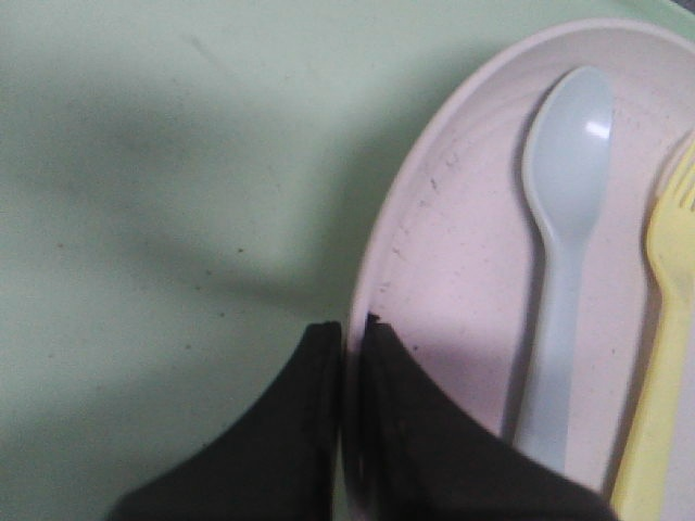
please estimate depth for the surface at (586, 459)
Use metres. 0.175 metres
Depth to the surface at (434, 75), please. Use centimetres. 17.6 centimetres
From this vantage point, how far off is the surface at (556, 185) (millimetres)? 168 millimetres
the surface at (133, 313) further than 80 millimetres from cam yes
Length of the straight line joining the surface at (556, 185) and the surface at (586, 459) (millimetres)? 90 millimetres
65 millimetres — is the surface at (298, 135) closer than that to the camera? no
